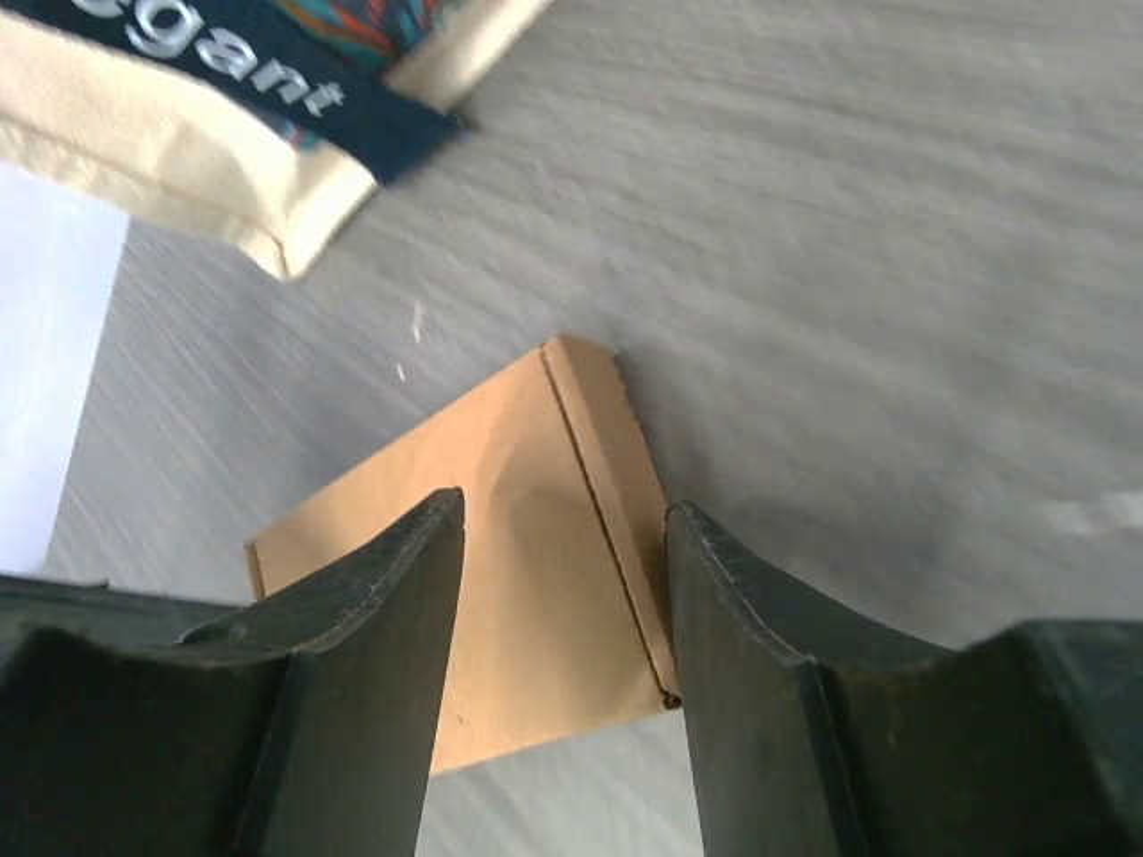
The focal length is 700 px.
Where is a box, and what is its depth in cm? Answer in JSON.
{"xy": [561, 638], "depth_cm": 14.4}
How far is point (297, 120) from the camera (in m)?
0.190
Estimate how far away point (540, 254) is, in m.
0.189
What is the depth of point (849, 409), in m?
0.139
